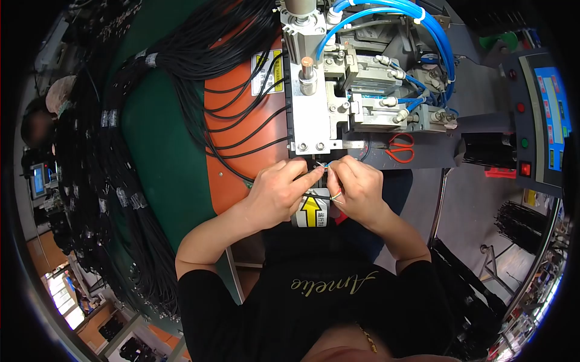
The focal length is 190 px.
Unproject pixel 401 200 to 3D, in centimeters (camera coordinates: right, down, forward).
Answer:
(36.4, 7.1, 54.7)

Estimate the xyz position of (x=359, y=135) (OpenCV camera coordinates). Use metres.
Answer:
(0.153, -0.101, 0.399)

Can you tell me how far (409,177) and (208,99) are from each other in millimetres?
645

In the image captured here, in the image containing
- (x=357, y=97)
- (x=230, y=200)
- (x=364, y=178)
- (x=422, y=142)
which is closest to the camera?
(x=357, y=97)

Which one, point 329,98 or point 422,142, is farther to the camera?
point 422,142

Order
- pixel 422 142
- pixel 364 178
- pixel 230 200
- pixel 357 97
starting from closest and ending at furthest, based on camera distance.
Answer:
pixel 357 97 → pixel 364 178 → pixel 230 200 → pixel 422 142

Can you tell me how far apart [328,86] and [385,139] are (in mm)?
231

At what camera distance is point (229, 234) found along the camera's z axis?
10.05 inches

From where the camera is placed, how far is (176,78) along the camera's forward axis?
283 mm

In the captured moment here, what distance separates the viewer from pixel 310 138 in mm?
209

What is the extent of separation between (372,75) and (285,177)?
199 mm

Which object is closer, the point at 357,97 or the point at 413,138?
the point at 357,97

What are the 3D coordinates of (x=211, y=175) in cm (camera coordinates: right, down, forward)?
(-14.7, -0.7, 31.4)

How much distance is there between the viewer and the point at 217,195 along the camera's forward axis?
317 millimetres

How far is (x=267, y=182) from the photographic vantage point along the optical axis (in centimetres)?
23.2

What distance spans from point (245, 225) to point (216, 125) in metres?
0.176

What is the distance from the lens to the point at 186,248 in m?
0.274

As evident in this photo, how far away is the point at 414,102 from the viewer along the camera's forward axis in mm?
219

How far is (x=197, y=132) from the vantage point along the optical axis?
0.996 ft

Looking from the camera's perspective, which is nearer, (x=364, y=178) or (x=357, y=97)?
(x=357, y=97)

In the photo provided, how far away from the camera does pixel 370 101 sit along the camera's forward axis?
0.234 m

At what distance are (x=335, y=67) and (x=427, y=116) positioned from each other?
0.553 feet

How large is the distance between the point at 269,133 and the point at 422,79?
27.9 centimetres
